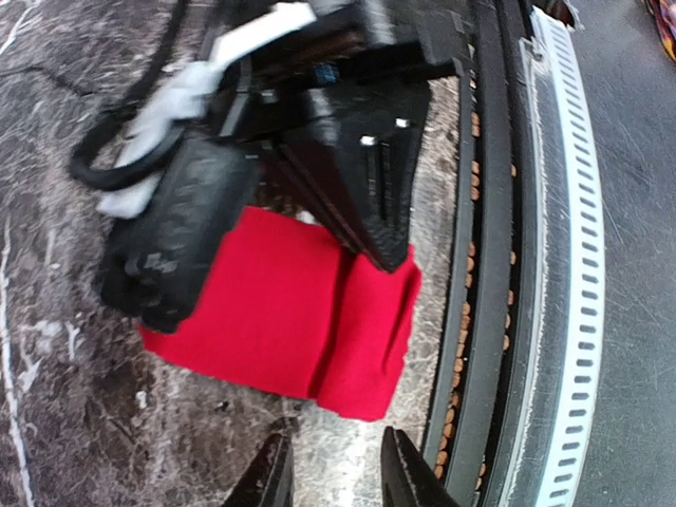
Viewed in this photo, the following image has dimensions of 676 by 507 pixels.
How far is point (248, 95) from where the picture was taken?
0.102m

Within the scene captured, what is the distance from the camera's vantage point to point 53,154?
0.156 metres

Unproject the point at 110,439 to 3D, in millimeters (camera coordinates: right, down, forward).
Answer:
(-104, 88, 135)

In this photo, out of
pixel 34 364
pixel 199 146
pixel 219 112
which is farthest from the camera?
pixel 34 364

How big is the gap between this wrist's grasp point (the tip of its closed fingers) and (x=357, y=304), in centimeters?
6.8

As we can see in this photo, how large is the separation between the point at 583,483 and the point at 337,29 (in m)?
0.283

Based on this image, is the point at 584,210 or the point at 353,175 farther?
the point at 584,210

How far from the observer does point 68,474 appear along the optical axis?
12.6cm

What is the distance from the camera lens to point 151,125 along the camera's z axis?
74mm

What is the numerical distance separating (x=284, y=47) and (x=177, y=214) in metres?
0.054

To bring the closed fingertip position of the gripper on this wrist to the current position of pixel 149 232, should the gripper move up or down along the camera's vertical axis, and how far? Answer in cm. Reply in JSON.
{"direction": "up", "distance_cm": 5.7}

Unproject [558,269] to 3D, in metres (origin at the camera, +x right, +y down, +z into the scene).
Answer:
(0.139, 0.009, 0.191)

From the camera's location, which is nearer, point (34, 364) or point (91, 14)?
point (34, 364)

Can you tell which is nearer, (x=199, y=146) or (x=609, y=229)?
(x=199, y=146)

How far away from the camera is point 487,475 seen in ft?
0.540

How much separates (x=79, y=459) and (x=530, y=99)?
0.355 metres

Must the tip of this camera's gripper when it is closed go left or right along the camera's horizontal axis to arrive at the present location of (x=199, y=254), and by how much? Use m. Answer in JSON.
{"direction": "left", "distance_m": 0.032}

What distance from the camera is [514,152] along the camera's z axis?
0.209m

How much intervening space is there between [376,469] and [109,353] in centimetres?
13.9

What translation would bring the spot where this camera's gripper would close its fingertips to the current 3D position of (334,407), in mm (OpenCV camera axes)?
(0, 11, 50)

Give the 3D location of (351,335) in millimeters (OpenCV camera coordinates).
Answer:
(9, 33, 147)

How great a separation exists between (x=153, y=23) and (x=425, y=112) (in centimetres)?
18.3

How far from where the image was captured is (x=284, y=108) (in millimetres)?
102

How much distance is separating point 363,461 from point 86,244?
17.2 centimetres

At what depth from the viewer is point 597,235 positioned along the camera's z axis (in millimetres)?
204

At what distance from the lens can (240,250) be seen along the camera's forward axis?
0.159 m

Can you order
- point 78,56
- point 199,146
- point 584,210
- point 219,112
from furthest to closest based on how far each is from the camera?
point 584,210, point 78,56, point 219,112, point 199,146
